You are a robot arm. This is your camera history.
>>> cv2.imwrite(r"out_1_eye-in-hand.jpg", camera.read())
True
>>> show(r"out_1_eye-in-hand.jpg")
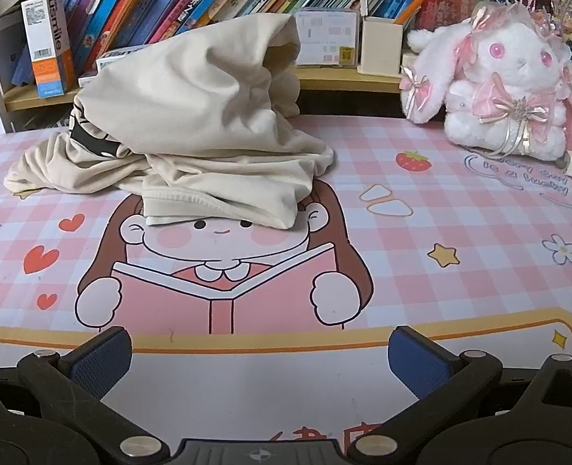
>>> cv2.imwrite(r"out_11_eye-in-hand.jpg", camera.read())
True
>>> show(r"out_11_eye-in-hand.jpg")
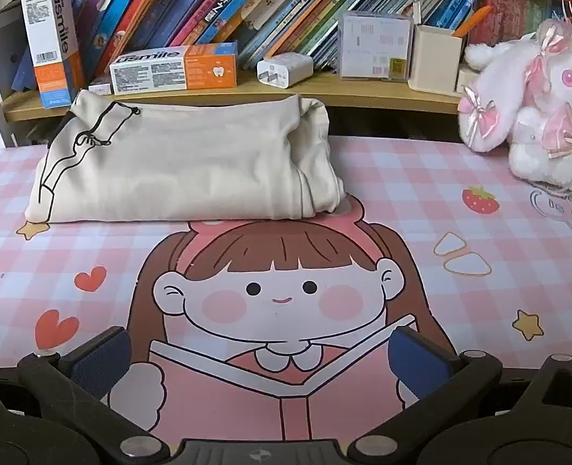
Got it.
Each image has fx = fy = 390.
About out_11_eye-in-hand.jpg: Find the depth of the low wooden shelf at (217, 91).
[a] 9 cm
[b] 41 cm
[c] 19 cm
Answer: b
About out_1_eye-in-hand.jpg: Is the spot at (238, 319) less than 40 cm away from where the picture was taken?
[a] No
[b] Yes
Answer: b
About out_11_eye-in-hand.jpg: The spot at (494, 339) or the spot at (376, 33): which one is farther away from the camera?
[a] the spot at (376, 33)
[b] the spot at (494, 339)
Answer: a
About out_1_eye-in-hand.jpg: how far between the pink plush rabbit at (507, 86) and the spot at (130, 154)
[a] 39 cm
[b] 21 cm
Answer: a
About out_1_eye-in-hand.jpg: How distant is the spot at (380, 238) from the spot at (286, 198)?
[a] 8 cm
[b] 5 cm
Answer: a
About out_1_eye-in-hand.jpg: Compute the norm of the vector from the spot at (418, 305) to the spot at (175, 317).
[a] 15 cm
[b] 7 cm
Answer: a
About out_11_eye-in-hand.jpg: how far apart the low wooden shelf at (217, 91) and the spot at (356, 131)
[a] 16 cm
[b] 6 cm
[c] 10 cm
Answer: a
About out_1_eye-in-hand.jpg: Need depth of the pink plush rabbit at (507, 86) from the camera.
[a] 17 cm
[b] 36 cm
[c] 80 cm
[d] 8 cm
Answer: b
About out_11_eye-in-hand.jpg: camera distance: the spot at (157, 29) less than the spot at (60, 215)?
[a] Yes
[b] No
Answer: b
